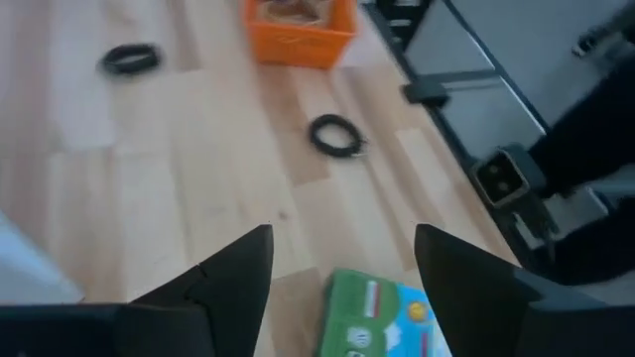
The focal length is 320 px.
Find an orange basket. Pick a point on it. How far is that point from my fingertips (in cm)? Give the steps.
Where the fingertips would meet: at (349, 237), depth ≈ 11.0 cm
Orange basket: at (305, 46), depth ≈ 33.3 cm
Ahead = object depth − fingertip depth = 33.3 − 11.0 = 22.3 cm
Right of the fingertips ≈ -2.5 cm
Down from the fingertips ≈ -16.0 cm
Distance = √(ahead² + right² + down²) = √(22.3² + (-2.5)² + (-16.0)²) = 27.6 cm
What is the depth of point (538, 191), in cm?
28.3
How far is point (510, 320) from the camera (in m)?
0.062
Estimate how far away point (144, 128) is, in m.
0.285
